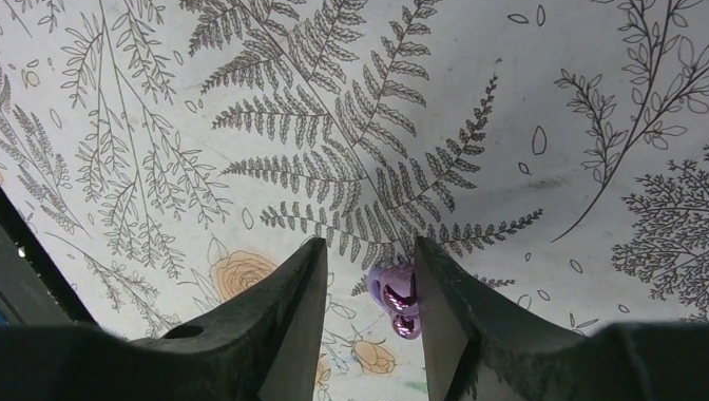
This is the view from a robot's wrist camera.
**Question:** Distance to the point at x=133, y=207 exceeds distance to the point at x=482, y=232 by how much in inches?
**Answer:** 2.0

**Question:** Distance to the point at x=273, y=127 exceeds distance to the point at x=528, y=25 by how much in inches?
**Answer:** 1.6

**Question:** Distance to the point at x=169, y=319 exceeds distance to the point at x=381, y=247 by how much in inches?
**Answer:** 2.5

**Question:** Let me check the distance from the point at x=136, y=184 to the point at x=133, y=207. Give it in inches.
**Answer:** 0.5

